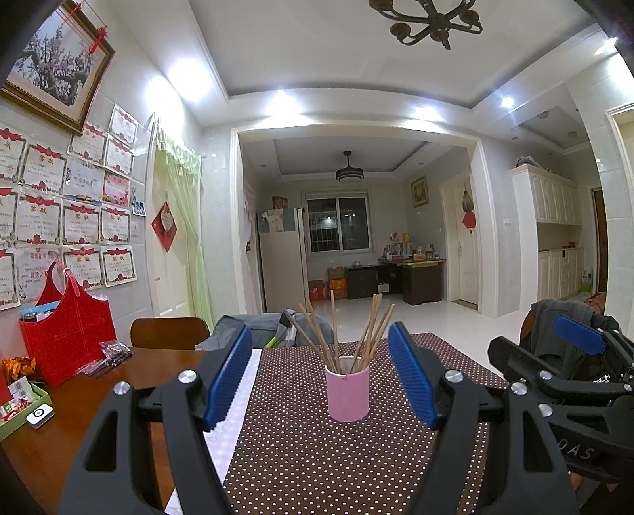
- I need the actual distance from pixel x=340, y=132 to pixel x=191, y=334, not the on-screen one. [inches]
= 99.6
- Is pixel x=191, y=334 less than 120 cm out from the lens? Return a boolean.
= True
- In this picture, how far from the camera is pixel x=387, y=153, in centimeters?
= 376.6
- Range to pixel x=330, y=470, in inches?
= 10.3
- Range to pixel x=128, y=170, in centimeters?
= 100.5
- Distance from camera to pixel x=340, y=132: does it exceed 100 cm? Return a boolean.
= True
